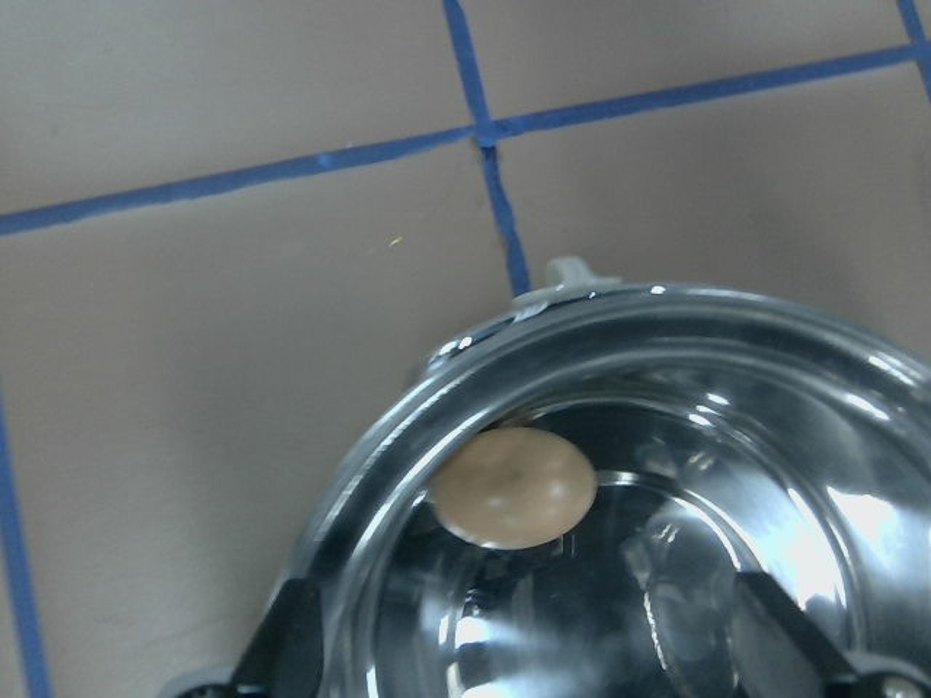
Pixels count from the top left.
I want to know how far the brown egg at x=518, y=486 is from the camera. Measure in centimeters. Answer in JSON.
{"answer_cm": 25}
